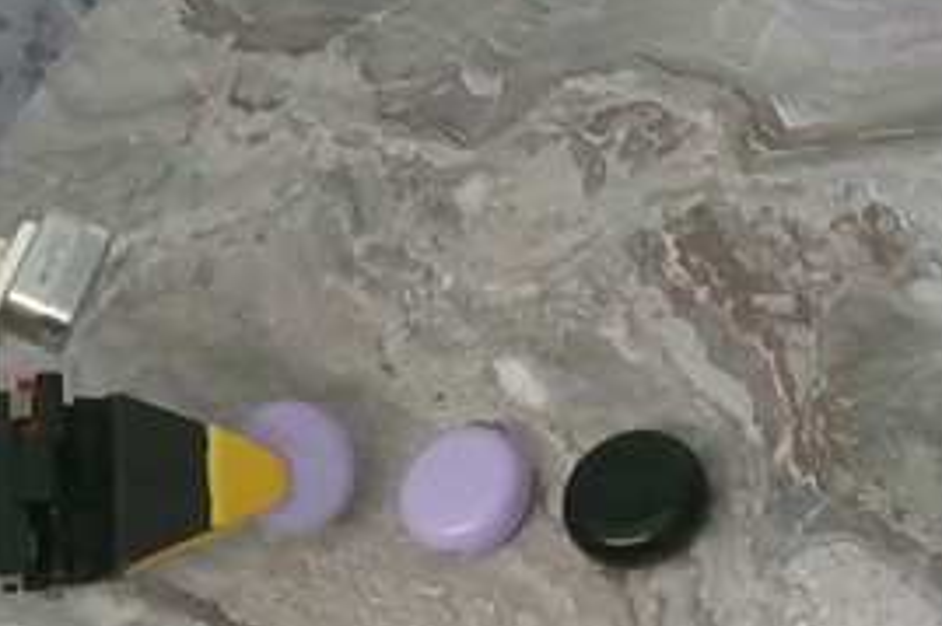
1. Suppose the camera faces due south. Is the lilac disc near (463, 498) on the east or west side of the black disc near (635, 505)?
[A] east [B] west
A
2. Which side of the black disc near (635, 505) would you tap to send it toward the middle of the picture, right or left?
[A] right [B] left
A
